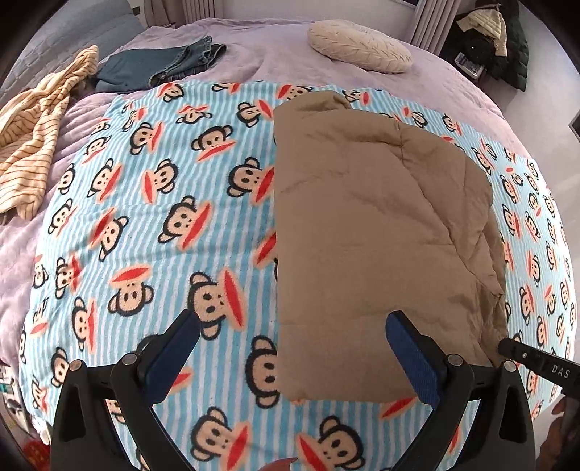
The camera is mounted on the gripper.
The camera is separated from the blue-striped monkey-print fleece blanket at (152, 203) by 0.289 metres.
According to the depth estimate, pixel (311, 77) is 0.448 metres from the camera.
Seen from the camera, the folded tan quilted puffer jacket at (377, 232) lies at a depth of 0.172 metres.
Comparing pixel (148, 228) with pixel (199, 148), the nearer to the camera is pixel (148, 228).
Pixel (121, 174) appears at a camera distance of 0.292 metres.
